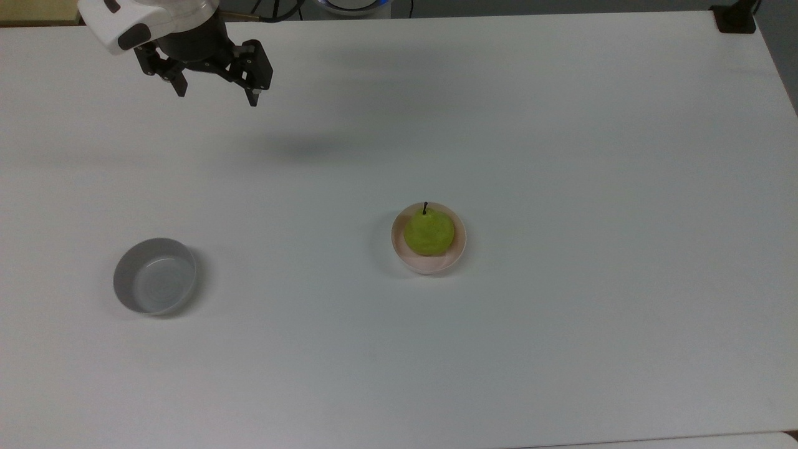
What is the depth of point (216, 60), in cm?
63.6
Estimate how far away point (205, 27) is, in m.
0.570
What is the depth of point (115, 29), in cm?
51.4
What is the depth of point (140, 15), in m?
0.513
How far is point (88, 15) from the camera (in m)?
0.521
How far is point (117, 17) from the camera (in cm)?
51.5
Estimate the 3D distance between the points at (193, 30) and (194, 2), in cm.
4.2
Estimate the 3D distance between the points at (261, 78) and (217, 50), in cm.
6.3
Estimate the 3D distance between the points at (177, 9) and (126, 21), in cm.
4.6
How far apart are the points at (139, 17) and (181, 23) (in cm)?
3.9
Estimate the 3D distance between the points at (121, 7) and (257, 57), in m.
0.154
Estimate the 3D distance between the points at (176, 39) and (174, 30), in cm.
2.3
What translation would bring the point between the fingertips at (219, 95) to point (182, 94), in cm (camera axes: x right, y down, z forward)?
-4.4, 0.1, -0.7
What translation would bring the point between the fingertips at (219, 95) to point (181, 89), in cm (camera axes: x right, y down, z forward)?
-4.4, -0.4, -1.2
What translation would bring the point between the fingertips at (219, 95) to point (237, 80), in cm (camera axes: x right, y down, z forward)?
4.0, -0.4, -5.7
